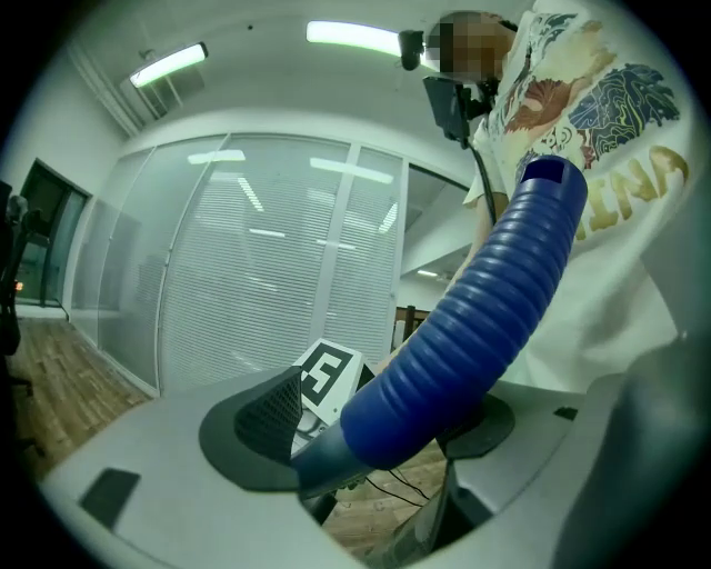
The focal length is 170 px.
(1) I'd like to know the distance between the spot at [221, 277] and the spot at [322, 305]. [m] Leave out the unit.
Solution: 0.715
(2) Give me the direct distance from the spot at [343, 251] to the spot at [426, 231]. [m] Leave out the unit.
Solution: 3.198
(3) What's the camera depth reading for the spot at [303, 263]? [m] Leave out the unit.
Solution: 1.040
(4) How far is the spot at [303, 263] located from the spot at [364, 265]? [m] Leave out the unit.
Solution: 0.404
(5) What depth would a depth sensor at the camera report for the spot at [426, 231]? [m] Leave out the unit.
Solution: 3.680
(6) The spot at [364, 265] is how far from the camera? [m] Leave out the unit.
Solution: 1.126
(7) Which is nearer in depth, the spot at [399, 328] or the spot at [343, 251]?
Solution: spot at [343, 251]
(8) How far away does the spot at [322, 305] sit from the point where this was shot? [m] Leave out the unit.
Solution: 1.026
